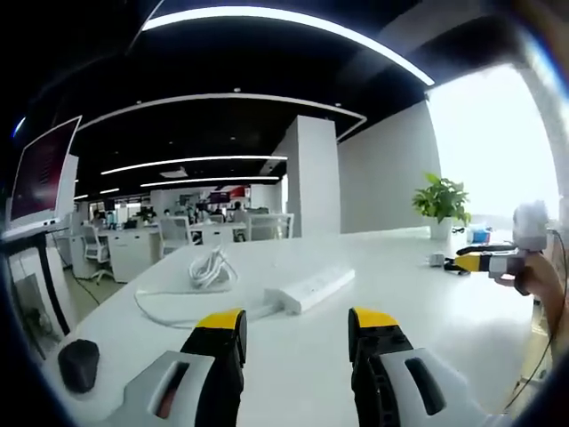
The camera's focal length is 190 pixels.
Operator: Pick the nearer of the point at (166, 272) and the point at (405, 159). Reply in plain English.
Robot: That's the point at (166, 272).
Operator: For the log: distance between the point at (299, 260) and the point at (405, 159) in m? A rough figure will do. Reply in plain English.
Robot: My estimate is 2.27 m.
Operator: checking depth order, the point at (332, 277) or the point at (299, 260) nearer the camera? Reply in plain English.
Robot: The point at (332, 277), it seems.
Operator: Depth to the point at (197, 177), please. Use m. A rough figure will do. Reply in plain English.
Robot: I'd say 4.41 m.
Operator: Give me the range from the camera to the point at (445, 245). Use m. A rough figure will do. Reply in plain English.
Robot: Estimated at 0.57 m.
